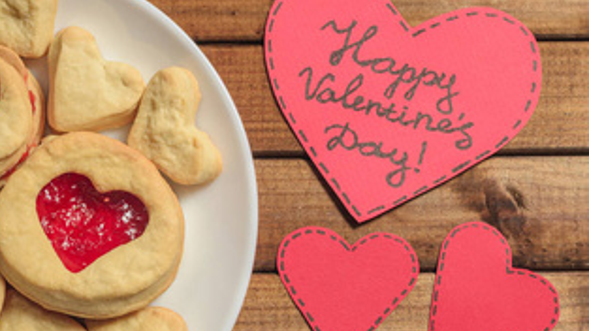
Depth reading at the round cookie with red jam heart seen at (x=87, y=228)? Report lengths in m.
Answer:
0.498
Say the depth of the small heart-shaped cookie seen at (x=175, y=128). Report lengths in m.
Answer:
0.502
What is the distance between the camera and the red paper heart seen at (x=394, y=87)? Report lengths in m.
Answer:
0.546
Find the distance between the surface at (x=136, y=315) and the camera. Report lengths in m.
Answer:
0.507
